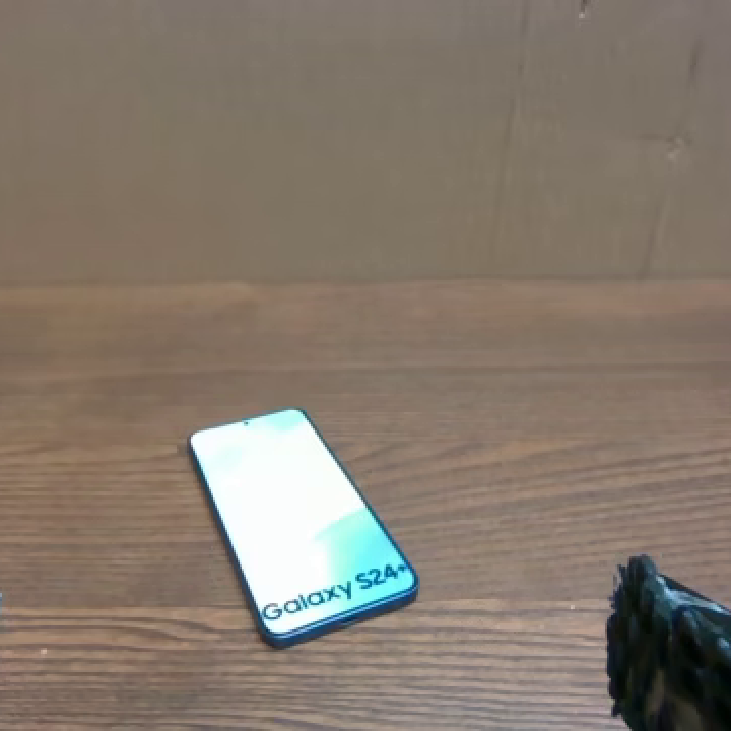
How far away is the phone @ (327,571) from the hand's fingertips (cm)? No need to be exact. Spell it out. twenty-two centimetres
